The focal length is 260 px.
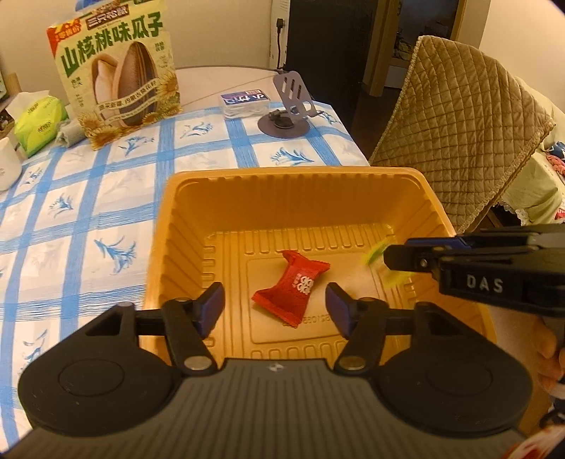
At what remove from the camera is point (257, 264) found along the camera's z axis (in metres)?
0.26

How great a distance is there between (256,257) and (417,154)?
0.64 meters

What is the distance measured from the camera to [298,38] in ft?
2.19

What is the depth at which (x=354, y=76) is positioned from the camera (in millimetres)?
791

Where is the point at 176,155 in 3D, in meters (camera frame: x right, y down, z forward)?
(-0.148, -0.101, 0.366)

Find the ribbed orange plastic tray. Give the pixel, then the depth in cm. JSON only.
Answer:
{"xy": [198, 197], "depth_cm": 25.2}

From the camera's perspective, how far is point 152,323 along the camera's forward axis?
3.37 inches

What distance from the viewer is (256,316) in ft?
0.75

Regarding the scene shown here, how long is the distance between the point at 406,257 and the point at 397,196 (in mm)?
127

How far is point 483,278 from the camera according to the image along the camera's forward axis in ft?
0.31

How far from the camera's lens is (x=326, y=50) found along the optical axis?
71.0 centimetres

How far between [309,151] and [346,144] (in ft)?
0.24

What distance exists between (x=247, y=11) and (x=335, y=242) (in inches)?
40.11

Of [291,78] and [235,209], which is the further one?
[291,78]

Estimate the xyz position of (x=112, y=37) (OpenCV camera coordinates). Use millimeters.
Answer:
(-249, -282, 266)

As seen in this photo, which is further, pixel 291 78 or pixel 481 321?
pixel 291 78

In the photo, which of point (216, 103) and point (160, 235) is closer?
point (160, 235)

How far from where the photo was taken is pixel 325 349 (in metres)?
0.21
